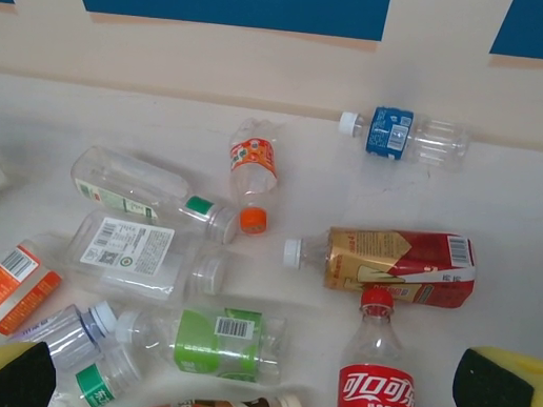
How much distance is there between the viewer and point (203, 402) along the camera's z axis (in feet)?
1.106

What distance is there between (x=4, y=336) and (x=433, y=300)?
426mm

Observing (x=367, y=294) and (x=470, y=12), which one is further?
(x=470, y=12)

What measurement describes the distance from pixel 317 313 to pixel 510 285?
0.693 ft

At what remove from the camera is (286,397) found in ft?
1.161

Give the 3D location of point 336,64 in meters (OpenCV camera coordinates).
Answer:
(0.085, -0.184, 0.559)

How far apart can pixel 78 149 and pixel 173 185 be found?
0.212 m

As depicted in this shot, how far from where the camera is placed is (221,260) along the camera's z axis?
433 mm

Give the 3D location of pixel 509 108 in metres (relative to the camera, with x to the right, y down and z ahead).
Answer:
(0.305, -0.121, 0.549)

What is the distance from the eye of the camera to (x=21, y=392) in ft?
0.260

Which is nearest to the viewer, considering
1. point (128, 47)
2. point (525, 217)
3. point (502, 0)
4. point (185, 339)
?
point (185, 339)

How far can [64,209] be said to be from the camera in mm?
518

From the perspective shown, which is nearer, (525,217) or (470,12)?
(470,12)

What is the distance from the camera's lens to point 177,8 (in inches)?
21.70

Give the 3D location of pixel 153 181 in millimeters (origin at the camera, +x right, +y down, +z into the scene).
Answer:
(-137, -25, 470)

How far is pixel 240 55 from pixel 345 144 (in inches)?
7.61

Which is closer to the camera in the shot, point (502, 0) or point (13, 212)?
point (502, 0)

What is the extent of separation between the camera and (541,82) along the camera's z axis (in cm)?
51.4

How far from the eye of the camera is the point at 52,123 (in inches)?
24.60

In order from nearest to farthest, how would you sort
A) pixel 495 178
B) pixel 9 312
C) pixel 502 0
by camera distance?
pixel 9 312, pixel 502 0, pixel 495 178

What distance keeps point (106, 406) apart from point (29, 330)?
0.100m

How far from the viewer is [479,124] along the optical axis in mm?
576

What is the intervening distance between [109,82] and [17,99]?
0.514ft
